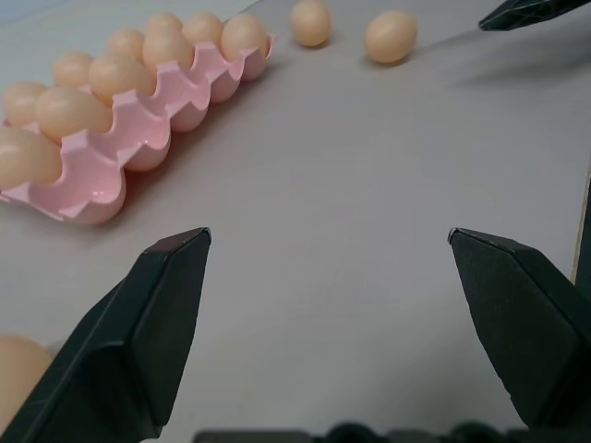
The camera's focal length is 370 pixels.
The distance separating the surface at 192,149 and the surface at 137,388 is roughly 0.22 m.
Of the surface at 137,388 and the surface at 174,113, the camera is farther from the surface at 174,113.
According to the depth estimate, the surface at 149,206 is 0.22 m from the camera.
